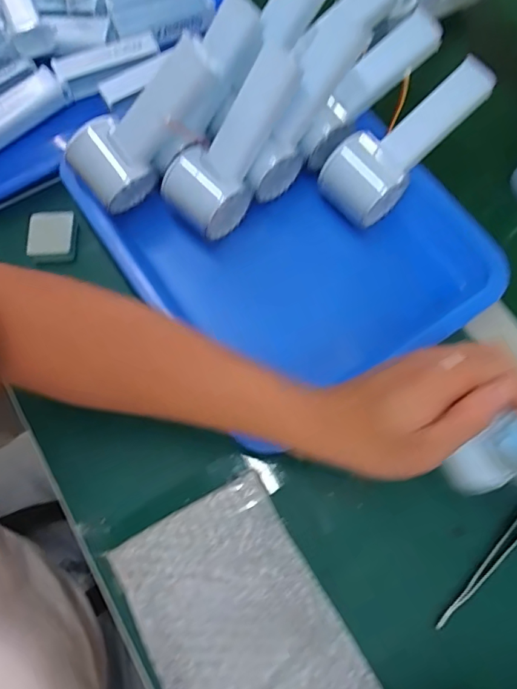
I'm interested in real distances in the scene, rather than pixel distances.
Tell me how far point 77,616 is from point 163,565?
0.115 m

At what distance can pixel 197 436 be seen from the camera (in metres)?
0.385

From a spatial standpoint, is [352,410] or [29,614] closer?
[352,410]

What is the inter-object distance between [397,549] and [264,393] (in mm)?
167

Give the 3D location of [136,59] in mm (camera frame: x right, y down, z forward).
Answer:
(-118, -276, 469)

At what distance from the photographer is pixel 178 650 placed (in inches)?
13.12

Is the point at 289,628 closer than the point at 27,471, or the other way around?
the point at 289,628

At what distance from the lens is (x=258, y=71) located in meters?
0.355

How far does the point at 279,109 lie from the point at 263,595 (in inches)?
14.26

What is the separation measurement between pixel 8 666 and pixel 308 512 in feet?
0.684

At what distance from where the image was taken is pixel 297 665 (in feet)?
1.076

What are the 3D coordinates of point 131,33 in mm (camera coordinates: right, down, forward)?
(-127, -309, 481)

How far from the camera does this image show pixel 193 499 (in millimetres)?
369

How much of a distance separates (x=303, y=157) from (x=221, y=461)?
0.266 metres

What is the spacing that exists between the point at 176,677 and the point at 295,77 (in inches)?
17.07

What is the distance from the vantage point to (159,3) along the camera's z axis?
0.493m

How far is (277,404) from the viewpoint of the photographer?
11.72 inches

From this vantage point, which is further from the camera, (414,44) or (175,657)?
(414,44)

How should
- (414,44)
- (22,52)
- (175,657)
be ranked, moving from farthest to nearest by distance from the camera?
(22,52)
(414,44)
(175,657)

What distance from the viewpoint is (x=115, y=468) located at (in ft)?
1.241

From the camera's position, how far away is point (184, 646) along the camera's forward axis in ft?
1.096

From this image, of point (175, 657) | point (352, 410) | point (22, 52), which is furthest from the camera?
point (22, 52)

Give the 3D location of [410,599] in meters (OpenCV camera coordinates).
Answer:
(0.108, 0.181, 0.344)
